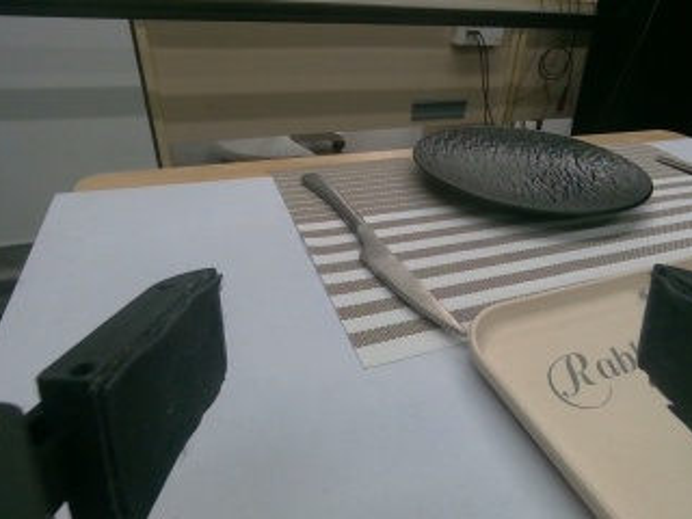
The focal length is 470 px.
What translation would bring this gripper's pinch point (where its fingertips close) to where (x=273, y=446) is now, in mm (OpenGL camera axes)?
(-47, -67, -75)

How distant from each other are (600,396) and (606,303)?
3.10 inches

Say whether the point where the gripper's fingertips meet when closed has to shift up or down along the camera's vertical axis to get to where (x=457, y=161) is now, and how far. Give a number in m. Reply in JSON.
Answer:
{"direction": "up", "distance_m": 0.099}

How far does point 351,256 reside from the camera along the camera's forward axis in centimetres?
30.9

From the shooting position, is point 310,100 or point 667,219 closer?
point 667,219

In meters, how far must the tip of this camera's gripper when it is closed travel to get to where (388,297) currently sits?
0.159

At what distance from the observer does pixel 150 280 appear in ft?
0.927

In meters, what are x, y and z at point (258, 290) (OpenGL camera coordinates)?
(-0.050, -0.018, -0.275)

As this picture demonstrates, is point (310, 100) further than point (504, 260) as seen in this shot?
Yes

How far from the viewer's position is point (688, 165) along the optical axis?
1.571 ft

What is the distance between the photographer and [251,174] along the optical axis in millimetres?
482

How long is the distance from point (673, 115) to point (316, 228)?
4.989ft

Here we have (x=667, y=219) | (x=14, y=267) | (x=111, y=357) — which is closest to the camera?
(x=111, y=357)

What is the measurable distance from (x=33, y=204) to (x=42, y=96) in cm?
29.3

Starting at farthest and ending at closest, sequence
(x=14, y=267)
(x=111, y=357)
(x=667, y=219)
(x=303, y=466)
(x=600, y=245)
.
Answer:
1. (x=14, y=267)
2. (x=667, y=219)
3. (x=600, y=245)
4. (x=303, y=466)
5. (x=111, y=357)

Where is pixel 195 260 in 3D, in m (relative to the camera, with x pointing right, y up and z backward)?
(-0.093, -0.001, -0.301)

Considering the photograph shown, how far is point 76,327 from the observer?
0.247 metres

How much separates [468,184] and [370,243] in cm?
11.7

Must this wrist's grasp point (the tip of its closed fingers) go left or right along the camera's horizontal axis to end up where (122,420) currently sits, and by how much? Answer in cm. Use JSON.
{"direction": "left", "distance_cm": 4.8}

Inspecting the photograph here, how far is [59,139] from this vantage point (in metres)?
1.258

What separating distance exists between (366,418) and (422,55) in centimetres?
147.4

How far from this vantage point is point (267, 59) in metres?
1.332

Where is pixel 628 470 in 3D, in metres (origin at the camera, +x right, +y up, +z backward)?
(0.110, -0.082, -0.173)

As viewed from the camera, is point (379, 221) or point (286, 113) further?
point (286, 113)

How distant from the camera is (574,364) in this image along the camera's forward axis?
0.729 feet

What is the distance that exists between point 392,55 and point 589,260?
129.5cm

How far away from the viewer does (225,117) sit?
4.548 ft
